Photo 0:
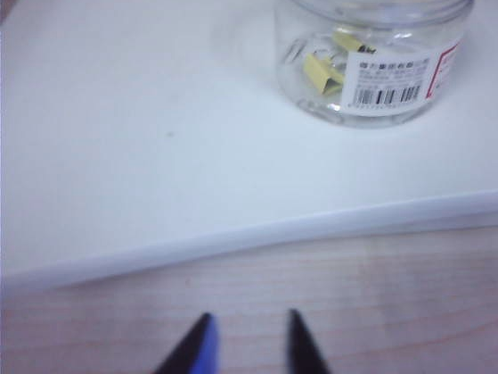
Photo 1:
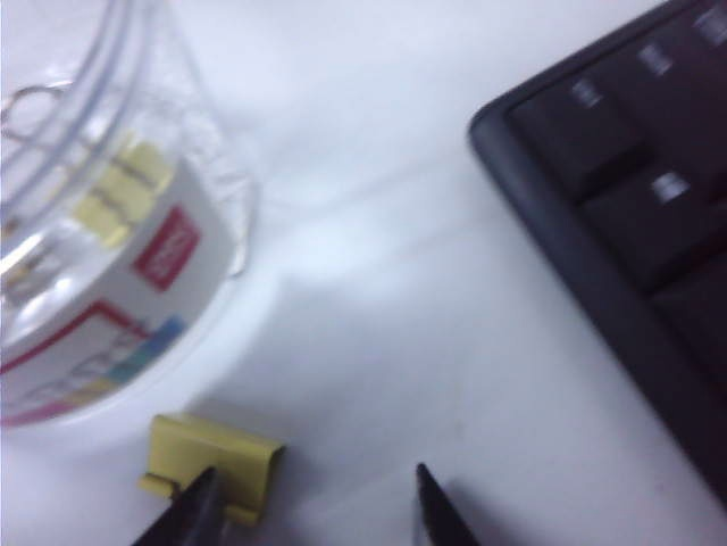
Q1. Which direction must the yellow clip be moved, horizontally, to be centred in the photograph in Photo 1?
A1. right

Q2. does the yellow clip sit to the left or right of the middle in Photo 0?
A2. right

